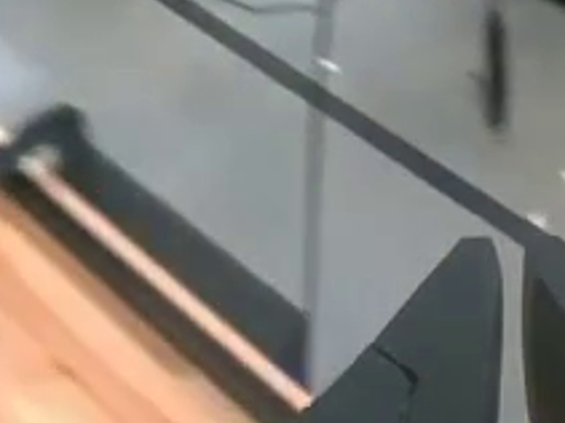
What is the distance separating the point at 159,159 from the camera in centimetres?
208.8

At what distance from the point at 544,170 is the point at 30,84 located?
4.251 ft

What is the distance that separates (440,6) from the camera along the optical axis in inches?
101.30

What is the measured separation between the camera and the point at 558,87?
2.32 meters

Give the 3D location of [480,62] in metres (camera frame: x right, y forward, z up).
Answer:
(0.561, 2.376, 0.418)

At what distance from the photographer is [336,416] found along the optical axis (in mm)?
64

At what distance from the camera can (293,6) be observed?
2.54 metres

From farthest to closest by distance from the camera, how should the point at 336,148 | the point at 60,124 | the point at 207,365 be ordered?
1. the point at 336,148
2. the point at 60,124
3. the point at 207,365

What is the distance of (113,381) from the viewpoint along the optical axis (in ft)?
2.22

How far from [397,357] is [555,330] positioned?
0.02m

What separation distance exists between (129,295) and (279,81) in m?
1.63

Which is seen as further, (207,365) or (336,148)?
(336,148)

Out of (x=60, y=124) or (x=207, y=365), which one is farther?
(x=60, y=124)

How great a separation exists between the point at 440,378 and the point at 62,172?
0.80 meters

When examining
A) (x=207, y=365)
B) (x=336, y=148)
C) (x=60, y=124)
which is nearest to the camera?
(x=207, y=365)

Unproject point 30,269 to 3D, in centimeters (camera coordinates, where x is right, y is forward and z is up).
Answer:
(-19.5, 74.5, -4.3)

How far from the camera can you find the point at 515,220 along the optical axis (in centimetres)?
196.6

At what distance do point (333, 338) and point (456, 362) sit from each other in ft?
5.57

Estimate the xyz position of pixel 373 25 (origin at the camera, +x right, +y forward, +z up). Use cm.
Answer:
(26.8, 248.2, 54.1)

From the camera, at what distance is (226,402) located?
66.5 cm

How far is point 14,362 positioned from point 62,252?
4.13 inches

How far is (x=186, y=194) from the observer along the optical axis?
2.01m
